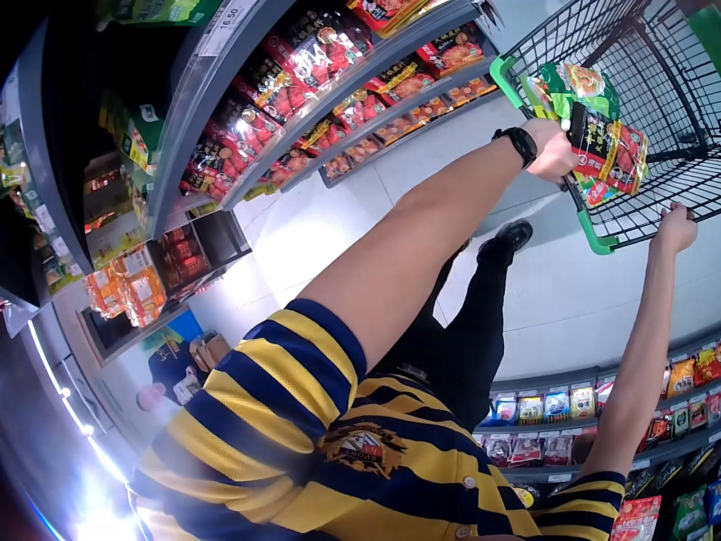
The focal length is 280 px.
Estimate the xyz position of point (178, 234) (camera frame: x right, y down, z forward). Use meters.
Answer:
(-1.334, -0.251, 1.699)

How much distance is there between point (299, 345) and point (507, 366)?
135.9 centimetres

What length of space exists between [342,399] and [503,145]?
330mm

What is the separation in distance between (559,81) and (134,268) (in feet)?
7.63

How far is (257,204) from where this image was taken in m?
1.79

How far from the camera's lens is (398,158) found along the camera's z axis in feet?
3.80

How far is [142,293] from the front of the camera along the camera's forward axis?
1.45 meters

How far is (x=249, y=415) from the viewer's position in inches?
4.77

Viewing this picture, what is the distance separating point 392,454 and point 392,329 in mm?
101

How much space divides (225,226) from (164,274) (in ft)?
2.15

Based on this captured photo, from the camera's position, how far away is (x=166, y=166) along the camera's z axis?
0.43 m

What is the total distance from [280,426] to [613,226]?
55.5 cm

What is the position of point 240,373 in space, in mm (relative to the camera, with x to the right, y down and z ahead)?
(-69, 58, 139)

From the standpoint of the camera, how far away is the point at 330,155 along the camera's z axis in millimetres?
929

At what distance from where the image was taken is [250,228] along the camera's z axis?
197.3 centimetres

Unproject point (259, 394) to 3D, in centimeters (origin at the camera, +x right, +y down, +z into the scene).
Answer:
(-5.5, 6.6, 13.2)

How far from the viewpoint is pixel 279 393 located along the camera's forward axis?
134mm

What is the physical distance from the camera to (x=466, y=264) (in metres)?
1.11
